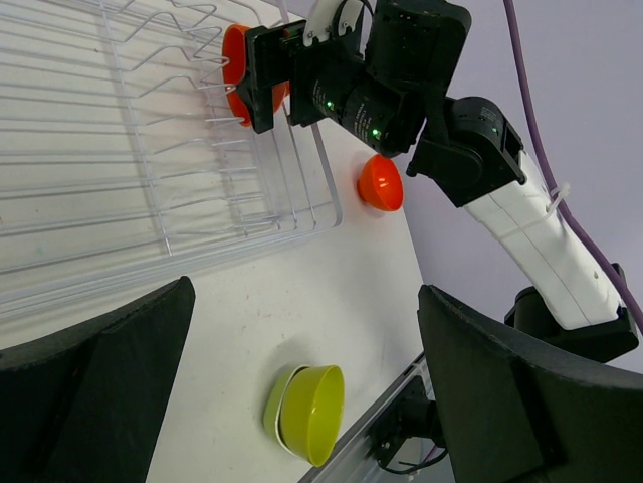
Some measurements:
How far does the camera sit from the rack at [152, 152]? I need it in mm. 434 mm.
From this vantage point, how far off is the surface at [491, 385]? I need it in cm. 8.5 cm.
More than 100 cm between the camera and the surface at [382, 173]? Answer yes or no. No.
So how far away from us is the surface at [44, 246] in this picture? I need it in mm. 340 mm.
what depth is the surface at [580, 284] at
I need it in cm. 35.6 cm.
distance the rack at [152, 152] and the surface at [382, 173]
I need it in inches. 18.1 in.
